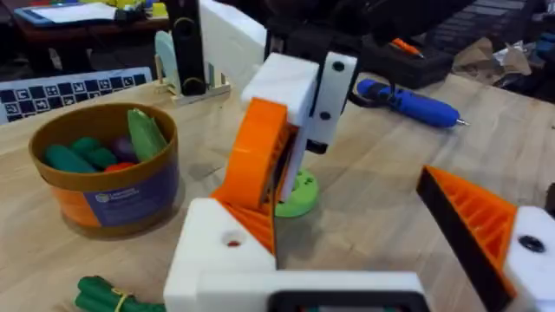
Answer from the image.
the dark desk carrying papers seen at (66, 14) or point (161, 104) nearer to camera
Reply in plain English.

The dark desk carrying papers seen at (66, 14) and point (161, 104) differ in depth, and the closer of them is point (161, 104).

Estimate how far from the lens point (157, 241) is. No need to be exact. Reply in plain English.

The depth of point (157, 241) is 34 centimetres.

What is the depth value of point (352, 293)? No need to be exact. Reply in plain English.

Point (352, 293) sits 8 centimetres from the camera.

please estimate depth for point (227, 19)
No need to be exact. Reply in plain English.

From the viewpoint of this photo, point (227, 19) is 26 centimetres away.

What's the camera's distance to point (140, 117)? No need to be exact. Reply in plain English.

From where the picture was taken, point (140, 117) is about 35 centimetres away.

which of point (202, 142) and point (186, 261) does the camera see from farther away
Reply in plain English.

Of point (202, 142) and point (186, 261), the one sitting further away is point (202, 142).

